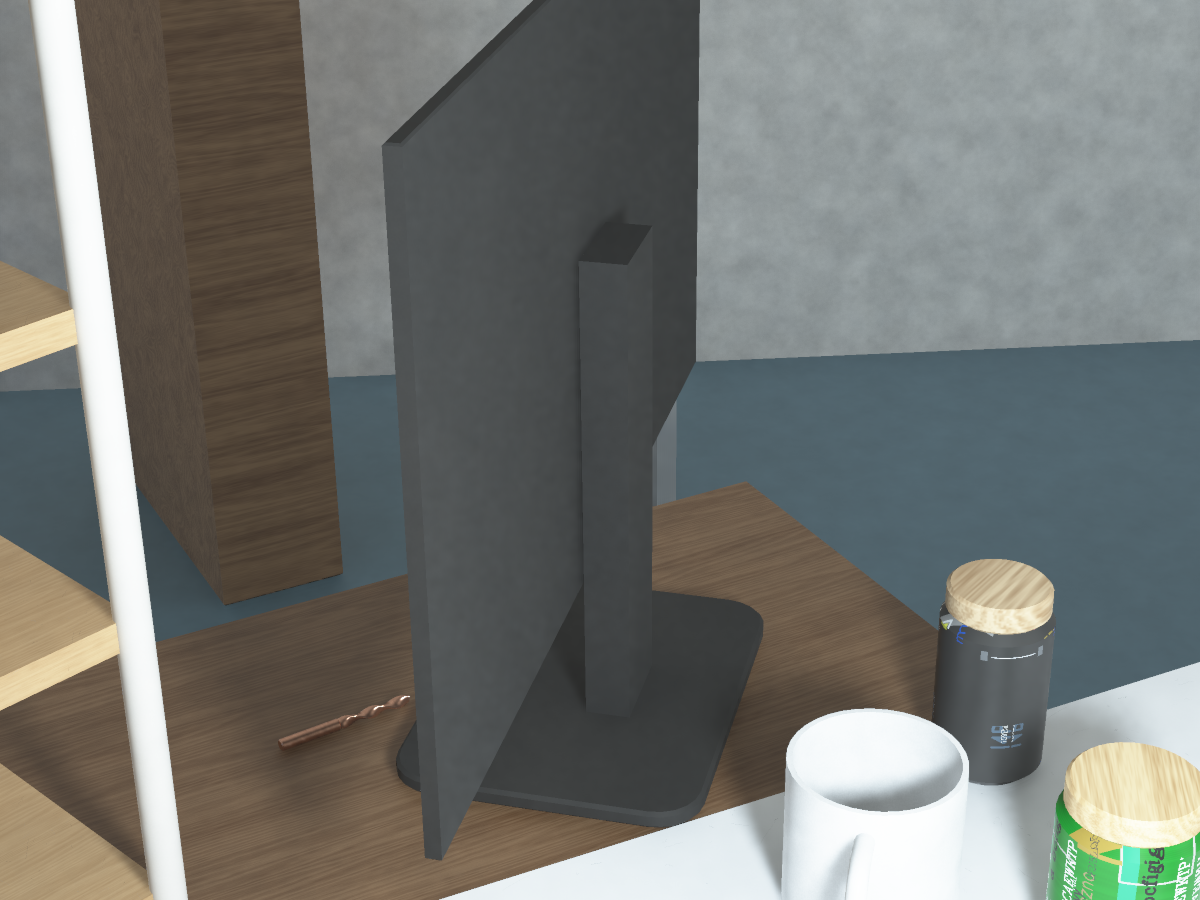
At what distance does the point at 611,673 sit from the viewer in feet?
3.805

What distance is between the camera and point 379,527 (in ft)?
10.099

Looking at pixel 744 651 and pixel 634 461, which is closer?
pixel 634 461

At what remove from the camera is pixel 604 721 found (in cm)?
116.7

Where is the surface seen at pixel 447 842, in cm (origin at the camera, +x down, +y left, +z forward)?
(17.4, 6.8, 93.8)

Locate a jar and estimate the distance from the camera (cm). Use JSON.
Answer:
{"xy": [995, 666], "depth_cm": 108.6}

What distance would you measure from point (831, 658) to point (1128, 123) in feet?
7.893

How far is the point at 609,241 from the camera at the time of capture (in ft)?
3.525

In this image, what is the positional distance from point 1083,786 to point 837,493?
220.3 centimetres

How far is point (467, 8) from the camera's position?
3.268m

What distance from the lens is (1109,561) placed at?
116.92 inches

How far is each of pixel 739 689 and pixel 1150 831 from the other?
31.0 centimetres

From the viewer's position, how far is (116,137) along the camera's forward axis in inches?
111.17

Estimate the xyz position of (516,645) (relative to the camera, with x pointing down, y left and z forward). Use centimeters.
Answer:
(9.4, 4.0, 101.9)

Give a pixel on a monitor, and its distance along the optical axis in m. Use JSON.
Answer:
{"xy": [553, 424], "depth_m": 1.043}

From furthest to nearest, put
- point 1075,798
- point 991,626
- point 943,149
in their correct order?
point 943,149
point 991,626
point 1075,798

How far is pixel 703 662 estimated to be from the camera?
121.9 centimetres

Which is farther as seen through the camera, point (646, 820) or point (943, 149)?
point (943, 149)

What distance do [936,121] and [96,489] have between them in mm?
2655
